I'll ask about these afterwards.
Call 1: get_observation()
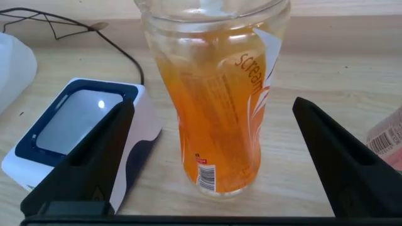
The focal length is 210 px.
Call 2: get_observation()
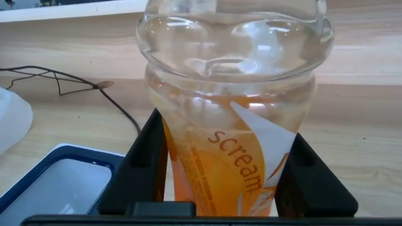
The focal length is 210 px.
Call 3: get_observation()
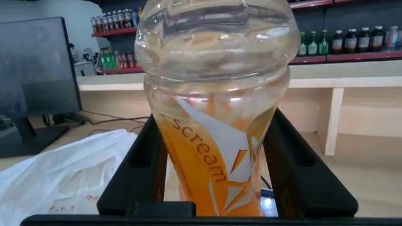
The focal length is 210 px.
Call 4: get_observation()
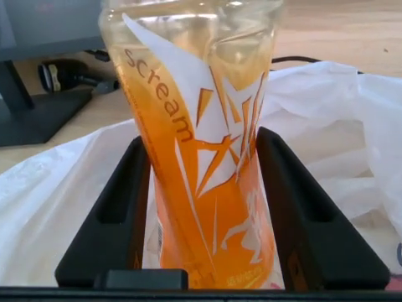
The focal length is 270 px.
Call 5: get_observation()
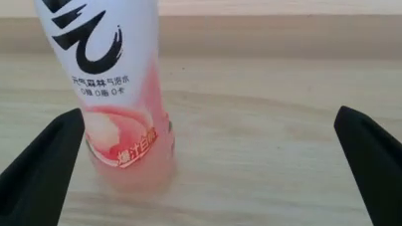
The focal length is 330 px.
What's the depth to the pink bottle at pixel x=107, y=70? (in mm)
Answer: 170 mm
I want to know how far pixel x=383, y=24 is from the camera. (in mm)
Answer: 448 mm
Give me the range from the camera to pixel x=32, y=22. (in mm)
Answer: 554 mm
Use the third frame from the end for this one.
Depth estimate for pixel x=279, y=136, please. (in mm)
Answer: 94 mm
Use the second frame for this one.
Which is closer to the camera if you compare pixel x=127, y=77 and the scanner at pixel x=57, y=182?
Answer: the scanner at pixel x=57, y=182
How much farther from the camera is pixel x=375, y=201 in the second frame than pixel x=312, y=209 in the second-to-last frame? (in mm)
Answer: 106 mm
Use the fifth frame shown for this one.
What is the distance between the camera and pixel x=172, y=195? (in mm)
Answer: 246 mm
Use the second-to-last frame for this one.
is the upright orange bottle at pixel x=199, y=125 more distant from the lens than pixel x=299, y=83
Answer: no
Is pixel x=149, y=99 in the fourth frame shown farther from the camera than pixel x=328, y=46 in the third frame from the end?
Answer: no
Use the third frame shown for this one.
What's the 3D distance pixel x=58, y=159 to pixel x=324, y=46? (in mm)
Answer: 1813 mm
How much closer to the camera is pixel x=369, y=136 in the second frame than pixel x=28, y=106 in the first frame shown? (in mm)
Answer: 43 mm
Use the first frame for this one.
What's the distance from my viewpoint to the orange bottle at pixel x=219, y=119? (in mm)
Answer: 112 mm
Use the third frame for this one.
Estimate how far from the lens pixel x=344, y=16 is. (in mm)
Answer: 1646 mm
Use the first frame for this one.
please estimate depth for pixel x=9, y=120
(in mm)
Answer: 292 mm
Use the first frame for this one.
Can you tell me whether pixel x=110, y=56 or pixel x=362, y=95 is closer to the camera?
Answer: pixel x=362, y=95
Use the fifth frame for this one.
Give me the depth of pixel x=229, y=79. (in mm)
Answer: 368 mm
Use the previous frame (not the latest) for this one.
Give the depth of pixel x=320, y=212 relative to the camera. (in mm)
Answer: 86 mm
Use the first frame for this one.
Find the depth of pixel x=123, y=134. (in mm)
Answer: 107 mm
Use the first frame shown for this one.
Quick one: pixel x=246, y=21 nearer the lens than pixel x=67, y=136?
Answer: yes
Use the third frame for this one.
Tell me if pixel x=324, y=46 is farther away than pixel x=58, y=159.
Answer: yes
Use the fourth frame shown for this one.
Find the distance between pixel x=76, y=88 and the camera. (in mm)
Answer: 535 mm
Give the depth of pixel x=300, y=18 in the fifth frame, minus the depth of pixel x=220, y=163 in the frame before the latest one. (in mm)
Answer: 373 mm
